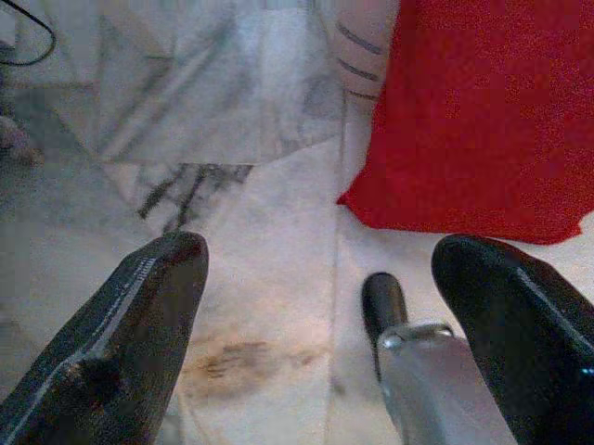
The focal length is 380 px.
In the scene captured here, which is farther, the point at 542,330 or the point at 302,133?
the point at 302,133

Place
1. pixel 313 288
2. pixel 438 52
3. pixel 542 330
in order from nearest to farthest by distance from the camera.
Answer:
pixel 542 330
pixel 438 52
pixel 313 288

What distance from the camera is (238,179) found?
644 millimetres

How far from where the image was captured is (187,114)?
2.166ft

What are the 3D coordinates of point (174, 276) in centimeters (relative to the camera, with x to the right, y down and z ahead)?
(-2.5, 1.1, 7.6)

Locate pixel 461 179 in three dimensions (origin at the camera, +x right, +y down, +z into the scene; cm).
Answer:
(20.5, -5.4, 47.1)

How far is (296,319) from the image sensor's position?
0.625m

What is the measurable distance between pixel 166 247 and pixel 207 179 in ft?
1.935

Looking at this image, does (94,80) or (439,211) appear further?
(94,80)

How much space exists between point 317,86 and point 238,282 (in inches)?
14.23

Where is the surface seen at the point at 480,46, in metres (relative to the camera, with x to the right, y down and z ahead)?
(0.163, -0.158, 0.335)

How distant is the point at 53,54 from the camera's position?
69.6cm

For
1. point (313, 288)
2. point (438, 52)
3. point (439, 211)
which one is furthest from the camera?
point (313, 288)

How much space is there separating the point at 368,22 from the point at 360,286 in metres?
0.387

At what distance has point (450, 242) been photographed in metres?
0.096

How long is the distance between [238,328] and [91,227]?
0.326 m

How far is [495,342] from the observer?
0.078m

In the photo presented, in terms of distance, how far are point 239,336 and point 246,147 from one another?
0.322 m

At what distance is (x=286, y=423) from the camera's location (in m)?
0.621

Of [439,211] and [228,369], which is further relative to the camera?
[228,369]

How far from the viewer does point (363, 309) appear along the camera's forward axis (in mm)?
613

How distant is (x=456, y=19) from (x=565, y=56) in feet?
0.333

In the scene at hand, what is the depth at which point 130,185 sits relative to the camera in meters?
0.668
